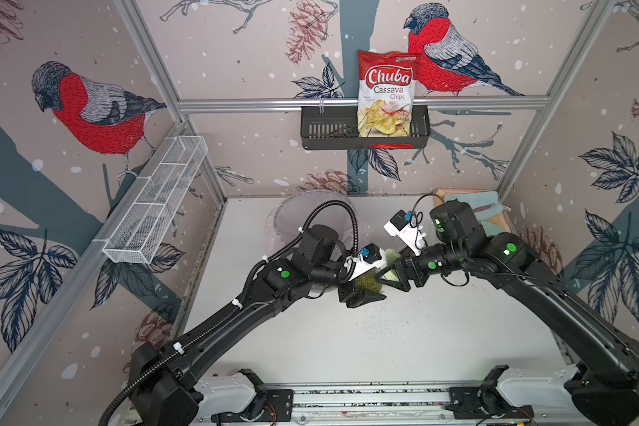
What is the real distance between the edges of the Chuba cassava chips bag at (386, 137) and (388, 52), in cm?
24.6
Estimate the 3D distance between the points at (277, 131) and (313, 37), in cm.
33.0
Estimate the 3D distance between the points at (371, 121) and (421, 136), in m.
0.180
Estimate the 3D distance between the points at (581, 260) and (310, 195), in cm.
82.5
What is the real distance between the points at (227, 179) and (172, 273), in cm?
44.7
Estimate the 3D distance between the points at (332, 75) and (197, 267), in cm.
82.6
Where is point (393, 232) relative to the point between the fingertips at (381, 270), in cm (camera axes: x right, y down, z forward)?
1.6, -8.8, -5.8
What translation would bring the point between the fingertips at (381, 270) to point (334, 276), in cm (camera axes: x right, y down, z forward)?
-10.4, 0.6, -4.9
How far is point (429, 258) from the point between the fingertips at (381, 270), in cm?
12.7
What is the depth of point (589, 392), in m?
0.422
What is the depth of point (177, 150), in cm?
92.9
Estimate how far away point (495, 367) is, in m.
0.704
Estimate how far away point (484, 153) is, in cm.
113.9
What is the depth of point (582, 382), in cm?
46.0
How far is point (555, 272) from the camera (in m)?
0.957
